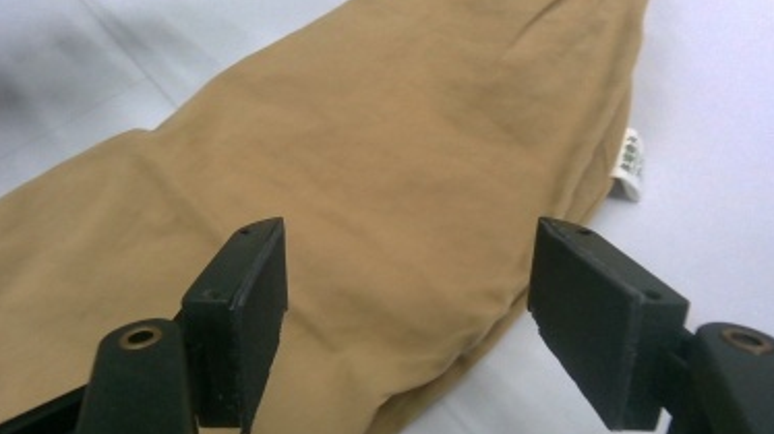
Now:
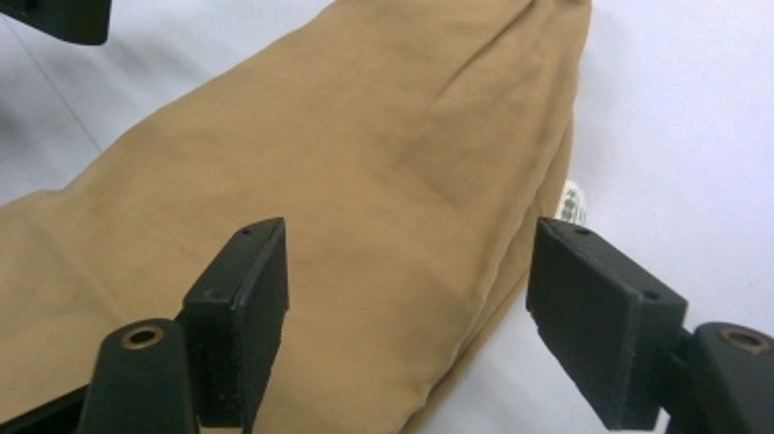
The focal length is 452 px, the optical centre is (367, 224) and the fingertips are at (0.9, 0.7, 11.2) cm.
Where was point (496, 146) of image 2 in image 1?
[565, 91]
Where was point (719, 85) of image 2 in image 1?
[769, 50]
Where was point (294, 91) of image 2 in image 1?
[372, 43]
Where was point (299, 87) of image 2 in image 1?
[376, 39]
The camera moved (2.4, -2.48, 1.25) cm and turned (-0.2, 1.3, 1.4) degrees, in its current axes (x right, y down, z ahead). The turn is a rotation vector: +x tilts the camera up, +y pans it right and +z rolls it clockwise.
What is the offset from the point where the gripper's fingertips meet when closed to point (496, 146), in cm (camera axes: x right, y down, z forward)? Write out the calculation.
In image 1: (565, 91)
Lens distortion: small
Without the rotation = (565, 91) rotated by (0.2, -1.3, -1.4) degrees = (550, 86)
Disparity in y = 86 - 146 = -60 px
Pixels from centre = 86 - 224 = -138 px
Depth = (focal length * move down - pixels from centre * move ahead) / disparity = (452 * (-2.48) - (-138) * 1.25) / (-60) = (-1120.96 - (-172.5)) / (-60) = -948.46 / (-60) = 15.8 cm
Right of the camera = (x - centre x) * depth / focal length = (496 - 367) * 15.8 / 452 = 4.5 cm
Down from the camera = (y - centre y) * depth / focal length = (146 - 224) * 15.8 / 452 = -2.7 cm
From the fingertips = (right, down, depth) - fingertips = (4.5, -2.7, 15.8) - (0.9, 0.7, 11.2) = (3.6, -3.4, 4.6) cm
Between the fingers? no
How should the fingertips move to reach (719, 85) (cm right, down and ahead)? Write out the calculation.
In image 1: (769, 50)
Lens distortion: small
Without the rotation = (769, 50) rotated by (0.2, -1.3, -1.4) degrees = (747, 42)
Disparity in y = 42 - 85 = -43 px
Pixels from centre = 42 - 224 = -182 px
Depth = (focal length * move down - pixels from centre * move ahead) / disparity = (452 * (-2.48) - (-182) * 1.25) / (-43) = (-1120.96 - (-227.5)) / (-43) = -893.46 / (-43) = 20.8 cm
Right of the camera: about 16.4 cm
Down from the camera: about -6.4 cm
From the fingertips = (right, down, depth) - fingertips = (16.4, -6.4, 20.8) - (0.9, 0.7, 11.2) = (15.5, -7.1, 9.6) cm
Between the fingers? no
